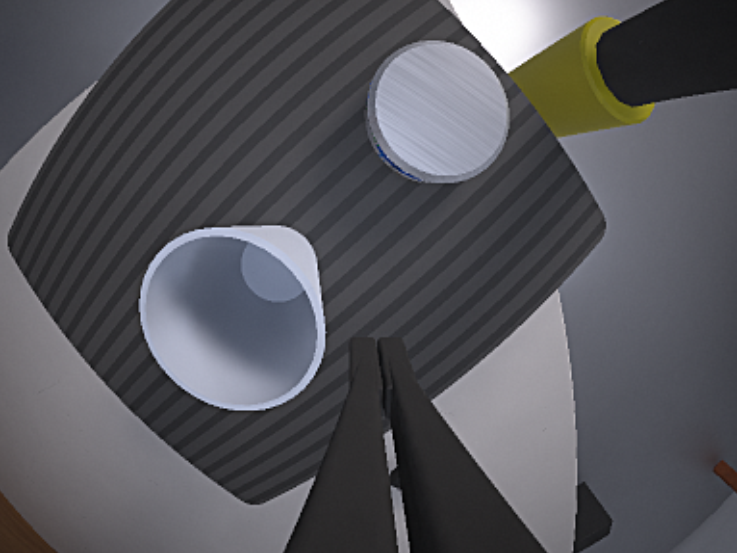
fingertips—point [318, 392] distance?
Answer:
Approx. 13.9 centimeters.
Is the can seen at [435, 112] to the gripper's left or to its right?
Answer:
Right.
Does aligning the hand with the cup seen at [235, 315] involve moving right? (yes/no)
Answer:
No.
